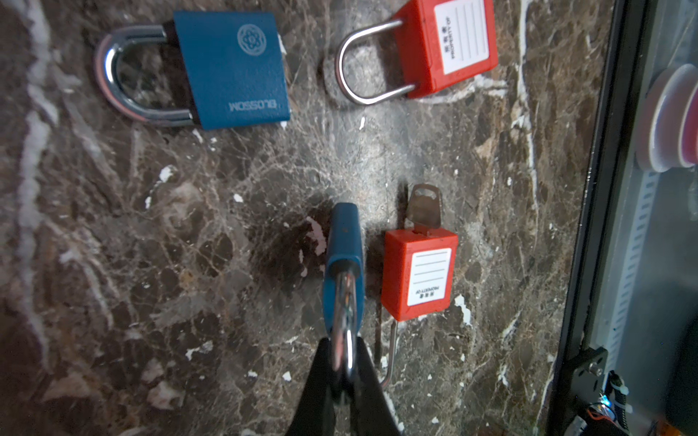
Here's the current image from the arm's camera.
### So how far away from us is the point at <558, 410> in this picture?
Around 28.4 centimeters.

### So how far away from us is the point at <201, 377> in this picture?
Around 12.3 centimeters.

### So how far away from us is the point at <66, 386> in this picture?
Around 10.3 centimeters.

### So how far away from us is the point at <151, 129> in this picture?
Around 9.6 centimeters.

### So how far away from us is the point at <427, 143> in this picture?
Around 14.6 centimeters.

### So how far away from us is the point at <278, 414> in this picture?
Around 14.4 centimeters.

